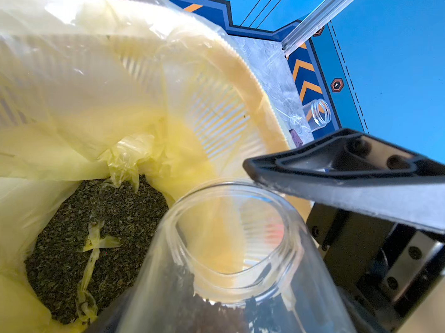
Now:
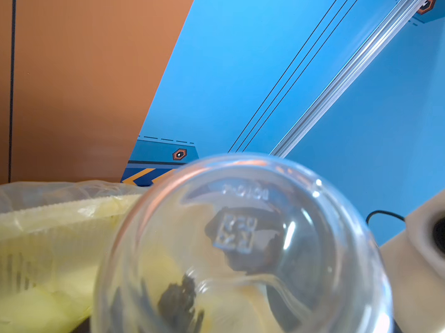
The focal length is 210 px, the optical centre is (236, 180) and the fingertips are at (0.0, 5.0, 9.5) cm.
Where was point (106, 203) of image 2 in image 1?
[92, 6]
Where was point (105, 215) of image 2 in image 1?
[96, 31]
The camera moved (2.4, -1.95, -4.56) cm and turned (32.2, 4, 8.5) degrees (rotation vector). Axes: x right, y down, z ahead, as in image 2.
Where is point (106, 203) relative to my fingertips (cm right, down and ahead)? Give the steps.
Match in image 1: (92, 6)
Lens distortion: small, but non-square pixels can throw off triangulation
Depth ≈ 18.0 cm
Right of the camera = (x − centre x) × depth ÷ focal length = (106 − 236) × 18.0 ÷ 210 = -11.1 cm
Down from the camera = (y − centre y) × depth ÷ focal length = (203 − 180) × 18.0 ÷ 210 = 2.0 cm
From the fingertips = (right, down, depth) − fingertips = (-11.1, 2.0, 18.0) − (0.0, 5.0, 9.5) = (-11.1, -3.0, 8.5) cm
Between the fingers? no
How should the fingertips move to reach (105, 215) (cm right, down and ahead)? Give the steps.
Match in image 1: (96, 31)
Lens distortion: small, but non-square pixels can throw off triangulation
Depth ≈ 18.3 cm
Right of the camera ≈ -11.4 cm
Down from the camera ≈ 2.9 cm
From the fingertips = (right, down, depth) − fingertips = (-11.4, 2.9, 18.3) − (0.0, 5.0, 9.5) = (-11.4, -2.1, 8.8) cm
Between the fingers? no
